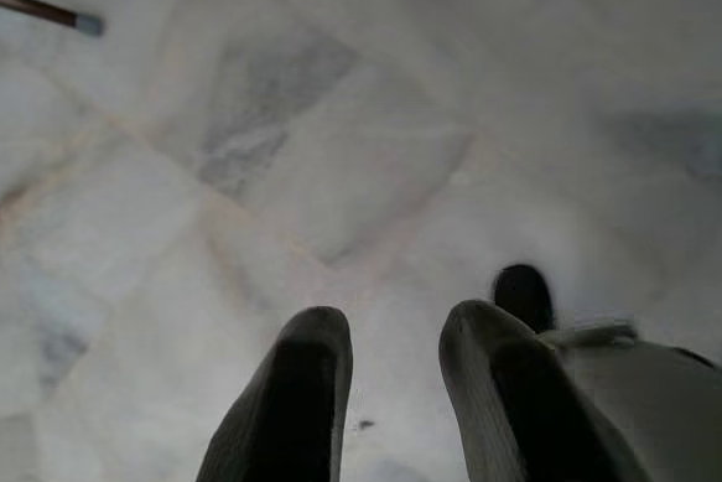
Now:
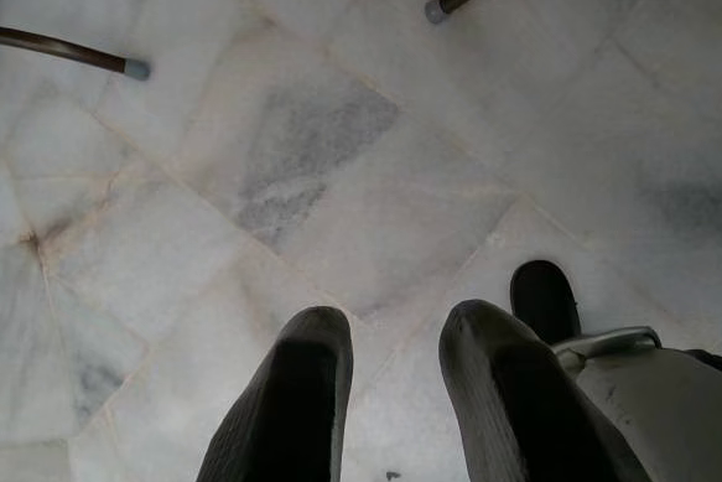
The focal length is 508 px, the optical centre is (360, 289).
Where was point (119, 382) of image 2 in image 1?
[84, 349]
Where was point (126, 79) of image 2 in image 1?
[78, 35]
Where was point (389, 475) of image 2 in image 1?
[363, 424]
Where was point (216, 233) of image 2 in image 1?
[177, 189]
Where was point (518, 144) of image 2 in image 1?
[477, 82]
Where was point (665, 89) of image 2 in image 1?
[618, 21]
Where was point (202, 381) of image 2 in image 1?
[169, 341]
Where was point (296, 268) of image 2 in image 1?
[261, 219]
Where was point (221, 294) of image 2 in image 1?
[185, 251]
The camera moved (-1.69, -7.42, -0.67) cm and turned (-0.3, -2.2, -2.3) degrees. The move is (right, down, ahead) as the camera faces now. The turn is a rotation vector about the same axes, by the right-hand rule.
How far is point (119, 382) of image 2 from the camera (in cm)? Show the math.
In image 1: (84, 349)
Lens distortion: small
Without the rotation = (84, 349) rotated by (0.3, 2.2, 2.3) degrees = (107, 335)
Disparity in y = 335 - 382 = -47 px
Pixels from centre = 335 - 289 = 46 px
Depth = (focal length · move down - pixels from centre · move ahead) / disparity = (508 · (-7.42) - 46 · (-0.67)) / (-47) = (-3769.36 - (-30.82)) / (-47) = -3738.54 / (-47) = 79.5 cm
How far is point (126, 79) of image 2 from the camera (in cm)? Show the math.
In image 1: (78, 35)
Lens distortion: small
Without the rotation = (78, 35) rotated by (0.3, 2.2, 2.3) degrees = (112, 26)
Disparity in y = 26 - 79 = -53 px
Pixels from centre = 26 - 289 = -263 px
Depth = (focal length · move down - pixels from centre · move ahead) / disparity = (508 · (-7.42) - (-263) · (-0.67)) / (-53) = (-3769.36 - 176.21) / (-53) = -3945.57 / (-53) = 74.4 cm
